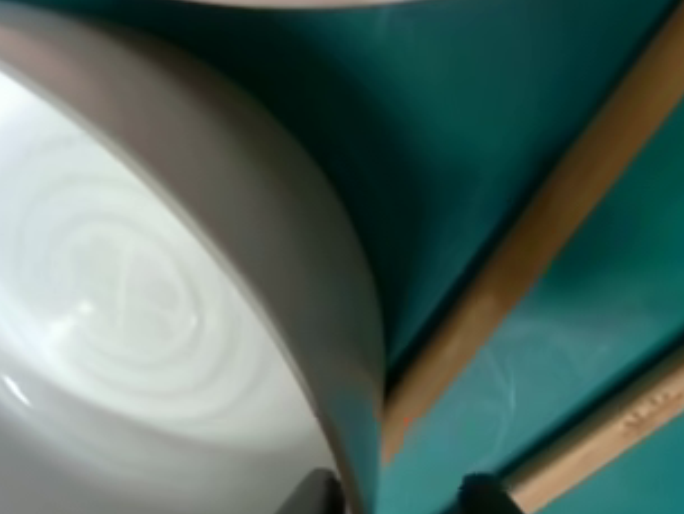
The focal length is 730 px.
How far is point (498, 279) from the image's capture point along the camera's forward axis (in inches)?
4.48

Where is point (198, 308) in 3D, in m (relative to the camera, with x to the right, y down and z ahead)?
(-0.023, 0.009, 0.123)

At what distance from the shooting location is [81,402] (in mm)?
142

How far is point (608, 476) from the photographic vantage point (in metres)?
0.124

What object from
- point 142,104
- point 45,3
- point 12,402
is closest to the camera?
point 142,104

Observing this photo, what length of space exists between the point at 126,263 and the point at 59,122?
0.081 ft

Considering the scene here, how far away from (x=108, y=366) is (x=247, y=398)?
0.027m

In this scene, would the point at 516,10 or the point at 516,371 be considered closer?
the point at 516,10

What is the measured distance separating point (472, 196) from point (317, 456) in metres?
0.053

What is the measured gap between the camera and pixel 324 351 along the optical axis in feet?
0.294

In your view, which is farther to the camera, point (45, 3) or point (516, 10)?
point (45, 3)

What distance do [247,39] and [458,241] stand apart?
0.044 meters

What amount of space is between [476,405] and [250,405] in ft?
0.129

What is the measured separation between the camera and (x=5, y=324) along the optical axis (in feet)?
0.453

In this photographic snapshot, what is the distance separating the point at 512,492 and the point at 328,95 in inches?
3.03

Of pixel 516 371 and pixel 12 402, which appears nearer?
pixel 516 371

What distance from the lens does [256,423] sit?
13.0 cm

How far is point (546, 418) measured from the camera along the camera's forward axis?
0.401 feet

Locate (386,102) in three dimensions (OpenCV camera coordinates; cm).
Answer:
(0.7, -2.3, 10.7)

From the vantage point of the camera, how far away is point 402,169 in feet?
0.364

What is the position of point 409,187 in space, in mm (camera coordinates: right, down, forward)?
(11, -11, 112)

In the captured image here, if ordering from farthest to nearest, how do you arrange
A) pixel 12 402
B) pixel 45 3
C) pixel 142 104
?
pixel 12 402 → pixel 45 3 → pixel 142 104

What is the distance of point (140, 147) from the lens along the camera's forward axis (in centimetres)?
8.6
